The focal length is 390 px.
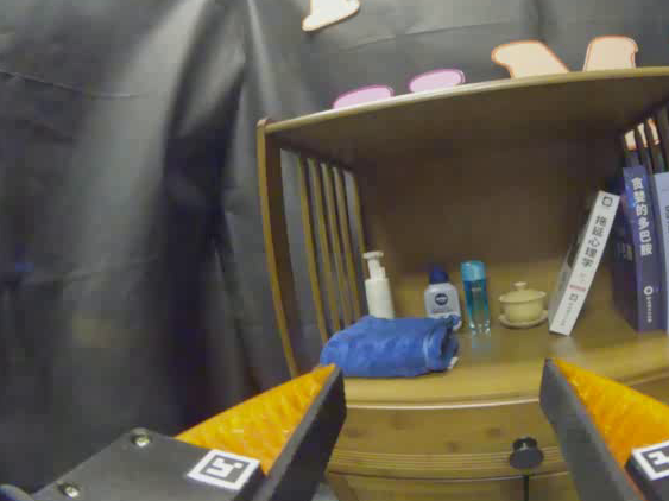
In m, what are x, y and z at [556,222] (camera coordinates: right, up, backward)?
(0.407, 0.056, -0.633)

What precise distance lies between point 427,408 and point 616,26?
975mm

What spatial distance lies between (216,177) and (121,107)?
314 mm

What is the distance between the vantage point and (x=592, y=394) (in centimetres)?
10.0

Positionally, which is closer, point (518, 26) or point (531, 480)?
point (531, 480)

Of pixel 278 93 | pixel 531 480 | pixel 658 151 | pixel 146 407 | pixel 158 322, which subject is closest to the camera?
pixel 531 480

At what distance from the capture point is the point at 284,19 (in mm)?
905

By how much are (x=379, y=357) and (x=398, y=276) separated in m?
0.310

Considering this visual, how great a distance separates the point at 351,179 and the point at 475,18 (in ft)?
1.759

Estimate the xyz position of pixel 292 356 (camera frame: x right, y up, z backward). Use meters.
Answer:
(-0.057, -0.149, -0.466)

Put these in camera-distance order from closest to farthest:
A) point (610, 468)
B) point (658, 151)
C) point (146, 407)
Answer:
point (610, 468)
point (658, 151)
point (146, 407)

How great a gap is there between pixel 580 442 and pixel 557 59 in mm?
876

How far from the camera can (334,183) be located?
0.664 metres

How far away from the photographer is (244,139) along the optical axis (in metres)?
0.884

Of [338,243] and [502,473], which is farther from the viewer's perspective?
[338,243]

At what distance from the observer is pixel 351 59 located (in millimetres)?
832

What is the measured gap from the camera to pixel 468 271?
2.050ft

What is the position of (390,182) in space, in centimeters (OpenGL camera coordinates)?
(10.8, 15.5, -75.6)

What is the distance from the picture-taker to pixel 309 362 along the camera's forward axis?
49.8 cm

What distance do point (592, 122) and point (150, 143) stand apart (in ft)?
2.649

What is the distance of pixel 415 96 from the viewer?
38.7cm

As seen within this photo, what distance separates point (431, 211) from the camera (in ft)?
2.389

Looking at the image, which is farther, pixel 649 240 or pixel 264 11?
pixel 264 11
